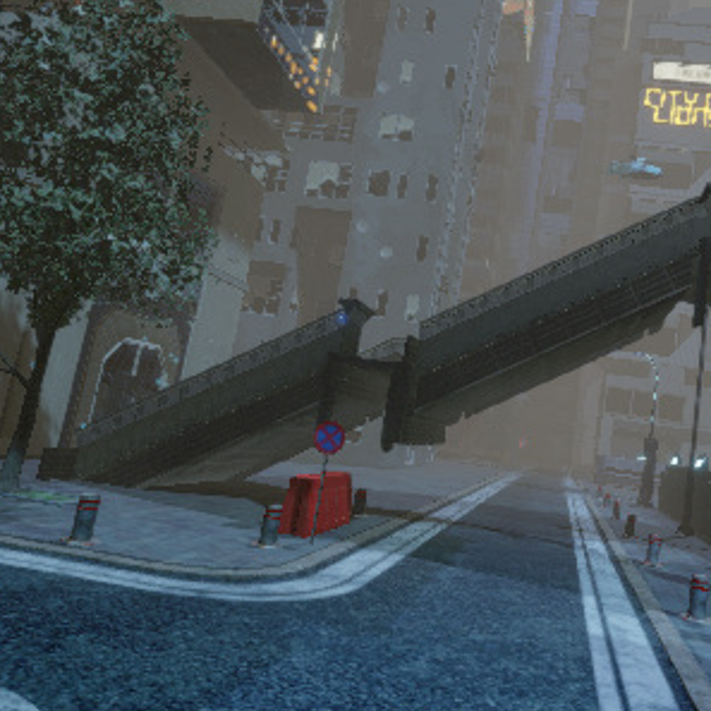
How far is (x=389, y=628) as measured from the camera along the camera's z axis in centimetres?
796

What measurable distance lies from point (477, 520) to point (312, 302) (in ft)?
83.5

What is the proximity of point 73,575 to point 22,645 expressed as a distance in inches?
93.2

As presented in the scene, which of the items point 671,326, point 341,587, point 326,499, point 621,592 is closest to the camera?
point 341,587

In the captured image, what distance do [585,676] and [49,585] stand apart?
520 cm

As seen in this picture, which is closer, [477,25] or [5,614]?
[5,614]

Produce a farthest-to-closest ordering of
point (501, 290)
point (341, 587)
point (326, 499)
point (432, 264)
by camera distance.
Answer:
point (432, 264), point (501, 290), point (326, 499), point (341, 587)

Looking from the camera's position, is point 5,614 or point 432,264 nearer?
point 5,614

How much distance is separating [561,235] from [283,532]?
67.1 m

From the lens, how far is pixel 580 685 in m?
6.72

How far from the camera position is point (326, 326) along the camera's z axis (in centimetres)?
1553

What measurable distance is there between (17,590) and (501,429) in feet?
213

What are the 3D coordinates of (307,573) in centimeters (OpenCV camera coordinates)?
(-53, 276, 1033)

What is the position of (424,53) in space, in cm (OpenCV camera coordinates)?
(364, -1546, 3799)

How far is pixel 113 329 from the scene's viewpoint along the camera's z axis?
73.5 ft

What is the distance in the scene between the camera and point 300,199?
3878 centimetres

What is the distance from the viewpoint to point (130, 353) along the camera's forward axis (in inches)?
927

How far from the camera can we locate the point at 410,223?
37.1 metres

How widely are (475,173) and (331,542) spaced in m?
36.5

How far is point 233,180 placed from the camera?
90.5 feet

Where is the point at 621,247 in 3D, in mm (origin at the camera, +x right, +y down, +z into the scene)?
(5203, -2104, 14190)

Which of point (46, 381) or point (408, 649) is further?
point (46, 381)

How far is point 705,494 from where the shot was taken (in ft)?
75.7
